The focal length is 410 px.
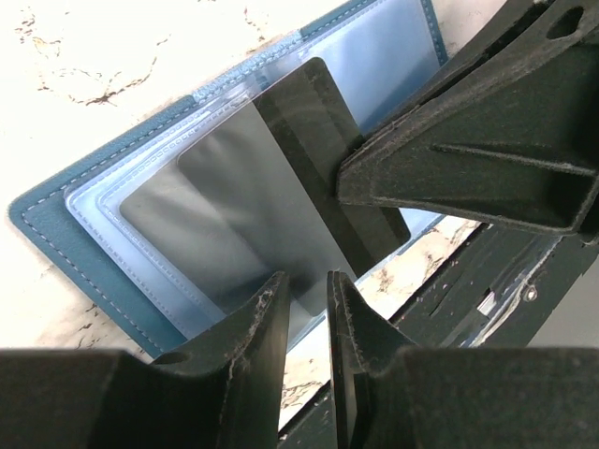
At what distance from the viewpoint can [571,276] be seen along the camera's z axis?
0.302 metres

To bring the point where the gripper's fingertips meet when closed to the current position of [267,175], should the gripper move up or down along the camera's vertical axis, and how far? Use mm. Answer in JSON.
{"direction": "up", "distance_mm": 37}

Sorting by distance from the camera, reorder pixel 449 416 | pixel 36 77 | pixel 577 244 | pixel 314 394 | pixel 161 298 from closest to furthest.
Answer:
pixel 449 416, pixel 36 77, pixel 161 298, pixel 314 394, pixel 577 244

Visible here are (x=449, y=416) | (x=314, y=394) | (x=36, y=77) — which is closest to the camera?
(x=449, y=416)

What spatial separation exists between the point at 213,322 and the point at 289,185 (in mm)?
54

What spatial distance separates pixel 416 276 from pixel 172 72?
0.481 feet

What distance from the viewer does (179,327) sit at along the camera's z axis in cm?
13.6

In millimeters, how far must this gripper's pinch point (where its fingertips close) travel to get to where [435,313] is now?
108

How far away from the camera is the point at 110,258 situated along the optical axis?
0.122 m

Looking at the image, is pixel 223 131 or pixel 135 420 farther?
pixel 223 131

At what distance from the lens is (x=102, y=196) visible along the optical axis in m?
0.115

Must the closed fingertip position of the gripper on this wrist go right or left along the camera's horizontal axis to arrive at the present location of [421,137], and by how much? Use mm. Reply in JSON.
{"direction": "right", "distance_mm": 34}

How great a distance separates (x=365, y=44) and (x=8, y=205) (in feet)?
0.407

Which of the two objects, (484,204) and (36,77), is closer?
(36,77)

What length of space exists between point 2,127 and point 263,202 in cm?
7.1

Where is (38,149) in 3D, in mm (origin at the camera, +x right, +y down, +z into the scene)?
(-68, -20, 110)

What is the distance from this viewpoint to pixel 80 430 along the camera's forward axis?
0.031 meters

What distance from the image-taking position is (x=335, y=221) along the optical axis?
0.495 feet

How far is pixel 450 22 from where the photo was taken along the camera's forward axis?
175 mm

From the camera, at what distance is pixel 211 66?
12.8cm

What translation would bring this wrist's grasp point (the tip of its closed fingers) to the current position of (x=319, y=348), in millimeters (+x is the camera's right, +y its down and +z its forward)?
(5, 35, 31)

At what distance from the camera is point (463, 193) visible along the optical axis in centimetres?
13.5

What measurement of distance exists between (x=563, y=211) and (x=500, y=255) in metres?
0.126

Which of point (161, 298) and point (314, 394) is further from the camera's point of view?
point (314, 394)

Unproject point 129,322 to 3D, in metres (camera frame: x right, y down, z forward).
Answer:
(-0.053, 0.030, 0.129)

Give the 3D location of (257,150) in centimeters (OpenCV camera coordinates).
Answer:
(-1.3, -2.3, 12.9)

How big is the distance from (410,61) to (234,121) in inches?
3.24
